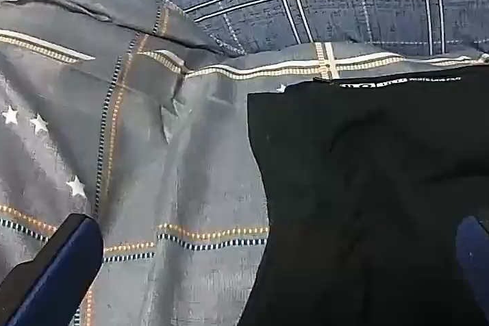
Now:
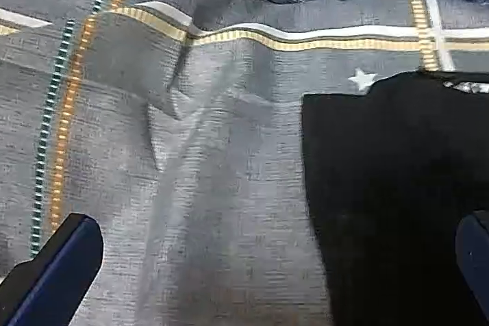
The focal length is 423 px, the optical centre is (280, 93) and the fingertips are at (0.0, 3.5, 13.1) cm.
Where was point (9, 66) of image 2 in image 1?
[87, 76]
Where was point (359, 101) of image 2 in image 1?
[281, 96]
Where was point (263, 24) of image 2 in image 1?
[226, 65]
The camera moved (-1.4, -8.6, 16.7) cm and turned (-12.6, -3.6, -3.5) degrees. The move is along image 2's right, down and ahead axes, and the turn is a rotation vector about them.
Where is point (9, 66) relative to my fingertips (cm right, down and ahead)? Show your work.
Same point in image 1: (87, 76)
Lens distortion: too large to triangulate
Depth ≈ 16.9 cm
Right of the camera ≈ -12.8 cm
Down from the camera ≈ -1.3 cm
From the fingertips = (right, down, depth) - fingertips = (-12.8, -1.3, 16.9) - (0.0, 3.5, 13.1) = (-12.8, -4.8, 3.8) cm
Between the fingers? no
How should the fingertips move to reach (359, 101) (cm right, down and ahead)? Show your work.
Same point in image 1: (281, 96)
Lens distortion: small
Corrected for the turn = (281, 96) rotated by (12.6, 3.6, 3.5) degrees = (311, 2)
Parallax in y = 2 - 101 = -99 px
Pixels from centre = 2 - 93 = -91 px
Depth = (focal length · move down - pixels from centre · move ahead) / parallax = (423 · (-8.6) - (-91) · 16.7) / (-99) = (-3637.8 - (-1519.7)) / (-99) = -2118.1 / (-99) = 21.4 cm
Right of the camera = (x - centre x) · depth / focal length = (359 - 280) · 21.4 / 423 = 4.0 cm
Down from the camera = (y - centre y) · depth / focal length = (101 - 93) · 21.4 / 423 = 0.4 cm
From the fingertips = (right, down, depth) - fingertips = (4.0, 0.4, 21.4) - (0.0, 3.5, 13.1) = (4.0, -3.1, 8.3) cm
Between the fingers? no
